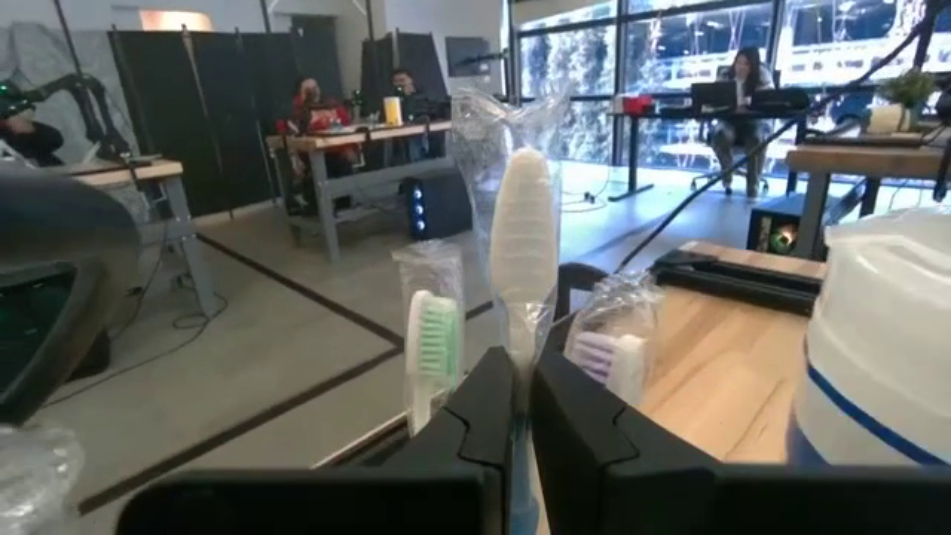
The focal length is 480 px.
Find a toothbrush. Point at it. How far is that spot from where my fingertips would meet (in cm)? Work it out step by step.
Where the fingertips would meet: at (523, 356), depth ≈ 11.0 cm
Toothbrush: at (434, 344), depth ≈ 15.7 cm
Forward = object depth − fingertip depth = 15.7 − 11.0 = 4.7 cm
Right of the fingertips ≈ -2.4 cm
Down from the fingertips ≈ 0.4 cm
Total distance = √(forward² + right² + down²) = √(4.7² + (-2.4)² + 0.4²) = 5.3 cm
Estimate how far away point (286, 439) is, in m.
1.699
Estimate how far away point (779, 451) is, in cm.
33.9
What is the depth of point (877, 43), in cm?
337.7
